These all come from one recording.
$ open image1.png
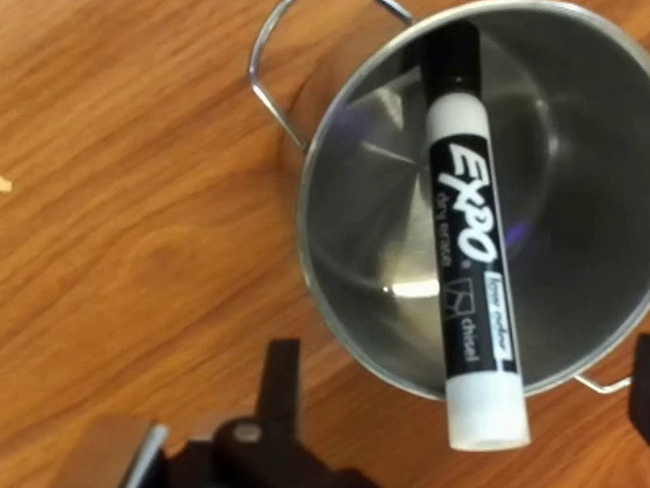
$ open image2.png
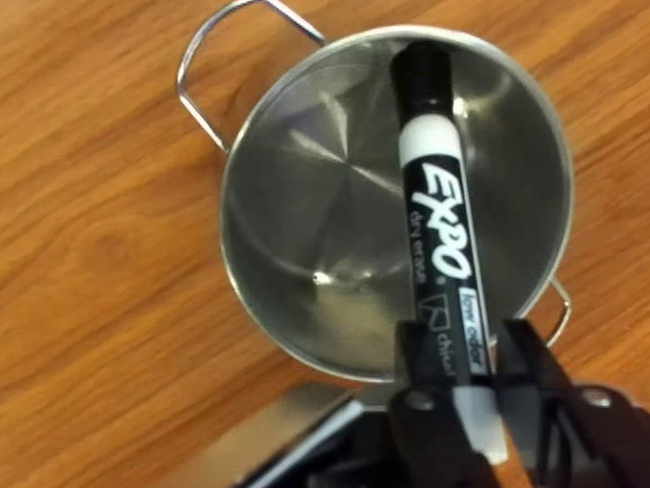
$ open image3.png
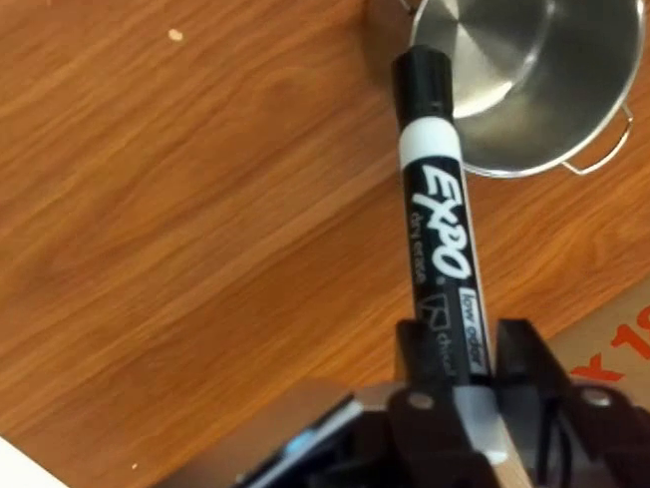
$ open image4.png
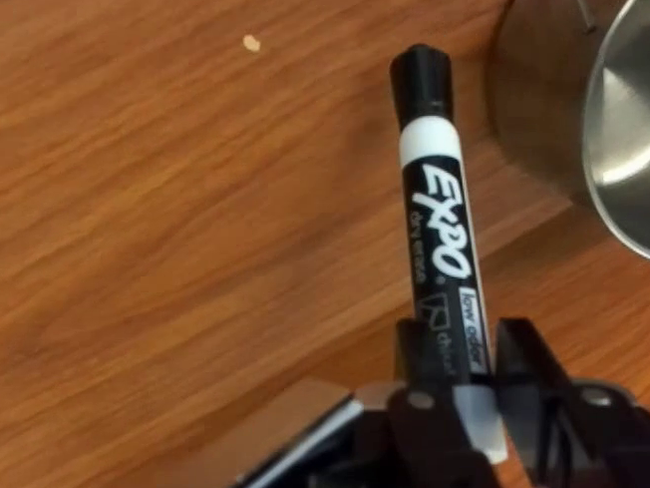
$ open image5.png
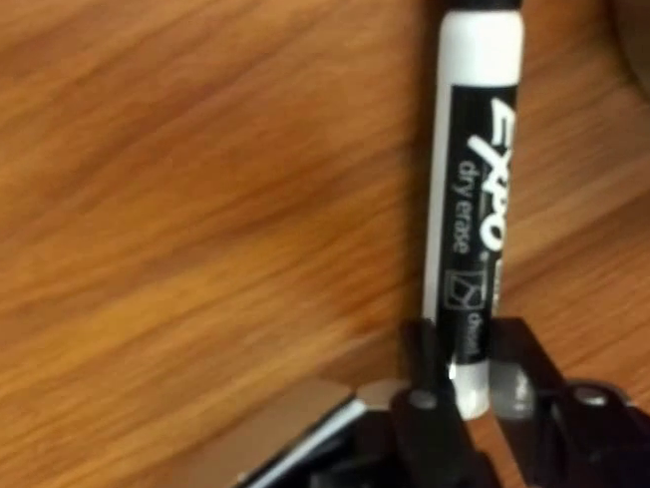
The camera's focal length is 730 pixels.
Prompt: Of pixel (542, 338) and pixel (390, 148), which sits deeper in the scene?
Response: pixel (542, 338)

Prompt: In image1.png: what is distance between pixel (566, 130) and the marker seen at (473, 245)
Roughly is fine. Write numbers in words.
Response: seven centimetres

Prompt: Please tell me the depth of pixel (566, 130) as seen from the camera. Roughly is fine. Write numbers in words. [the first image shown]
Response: twenty-one centimetres

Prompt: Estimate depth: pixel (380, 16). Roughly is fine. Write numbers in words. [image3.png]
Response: thirty centimetres

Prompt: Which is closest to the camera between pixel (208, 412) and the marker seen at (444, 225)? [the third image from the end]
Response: the marker seen at (444, 225)

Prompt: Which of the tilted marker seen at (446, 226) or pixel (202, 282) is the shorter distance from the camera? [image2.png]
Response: the tilted marker seen at (446, 226)

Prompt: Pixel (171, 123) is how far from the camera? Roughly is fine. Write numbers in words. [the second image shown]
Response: twenty-four centimetres

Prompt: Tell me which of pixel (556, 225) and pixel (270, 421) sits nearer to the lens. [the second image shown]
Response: pixel (270, 421)

